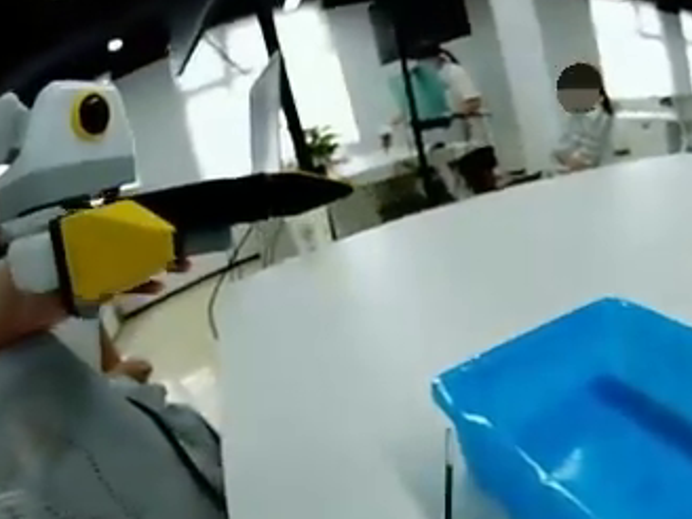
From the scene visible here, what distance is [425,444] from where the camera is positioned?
0.226 meters

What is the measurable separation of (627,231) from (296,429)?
0.423m

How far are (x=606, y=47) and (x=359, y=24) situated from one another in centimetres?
265.1

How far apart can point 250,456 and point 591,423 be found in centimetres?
20.8

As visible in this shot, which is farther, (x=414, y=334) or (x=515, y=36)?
(x=515, y=36)

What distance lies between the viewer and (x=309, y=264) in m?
0.664

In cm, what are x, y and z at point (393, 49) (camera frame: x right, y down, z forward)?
(16.1, -95.0, 184.5)

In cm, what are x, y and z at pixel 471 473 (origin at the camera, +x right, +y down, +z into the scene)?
(5.9, 10.3, 19.1)

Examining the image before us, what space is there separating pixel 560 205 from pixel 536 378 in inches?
19.42

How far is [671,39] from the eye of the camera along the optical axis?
4.063 metres

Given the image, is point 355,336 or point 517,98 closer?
point 355,336

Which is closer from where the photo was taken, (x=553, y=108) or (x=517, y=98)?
(x=553, y=108)

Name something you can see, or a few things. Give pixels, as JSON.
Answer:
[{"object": "tweezers", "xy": [448, 498]}]

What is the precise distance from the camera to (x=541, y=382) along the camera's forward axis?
0.661 feet

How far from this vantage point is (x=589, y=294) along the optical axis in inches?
12.98

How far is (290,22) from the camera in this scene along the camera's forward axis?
12.839 feet

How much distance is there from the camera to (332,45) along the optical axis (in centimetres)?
403.0

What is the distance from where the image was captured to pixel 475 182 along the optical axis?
2.474 meters
